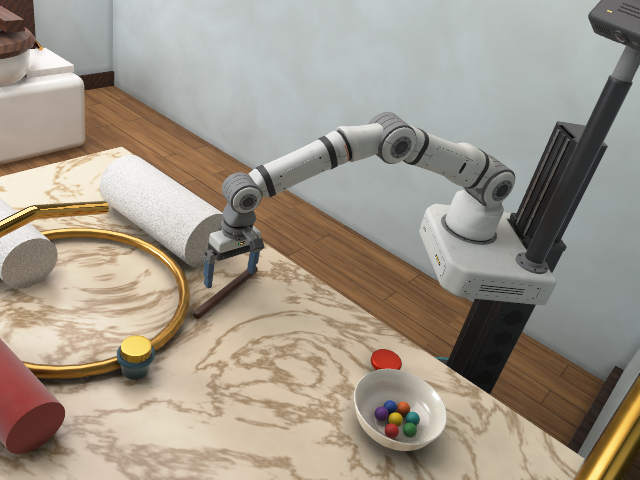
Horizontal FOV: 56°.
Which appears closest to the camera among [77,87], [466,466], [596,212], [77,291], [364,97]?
[466,466]

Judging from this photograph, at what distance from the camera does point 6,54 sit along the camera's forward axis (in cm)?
297.2

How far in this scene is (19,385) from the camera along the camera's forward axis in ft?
3.19

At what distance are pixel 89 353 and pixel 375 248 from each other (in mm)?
2290

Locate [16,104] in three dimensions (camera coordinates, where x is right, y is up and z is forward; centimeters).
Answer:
(-160.6, 71.7, 316.2)

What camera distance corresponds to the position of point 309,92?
3321 millimetres

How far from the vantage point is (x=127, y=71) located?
170.22 inches

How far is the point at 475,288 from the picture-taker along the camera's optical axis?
5.150 ft

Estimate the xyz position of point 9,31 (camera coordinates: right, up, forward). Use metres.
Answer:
(-1.575, 1.058, 3.031)

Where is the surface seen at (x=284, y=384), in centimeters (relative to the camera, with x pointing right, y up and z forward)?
(-7.2, -29.4, 121.6)

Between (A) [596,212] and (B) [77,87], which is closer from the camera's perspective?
(A) [596,212]

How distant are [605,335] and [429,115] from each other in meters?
1.30

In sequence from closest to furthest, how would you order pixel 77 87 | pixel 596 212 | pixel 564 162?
pixel 564 162
pixel 596 212
pixel 77 87

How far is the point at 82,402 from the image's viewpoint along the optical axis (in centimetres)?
108.7

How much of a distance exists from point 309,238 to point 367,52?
1021 millimetres

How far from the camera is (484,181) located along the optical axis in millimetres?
1572

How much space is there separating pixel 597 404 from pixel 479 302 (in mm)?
950

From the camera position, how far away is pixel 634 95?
2310mm

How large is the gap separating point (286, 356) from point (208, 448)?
0.28 meters

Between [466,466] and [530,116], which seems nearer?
[466,466]

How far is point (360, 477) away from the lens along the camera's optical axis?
1.07 m

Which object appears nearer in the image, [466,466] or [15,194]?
[466,466]

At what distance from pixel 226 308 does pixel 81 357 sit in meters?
0.33
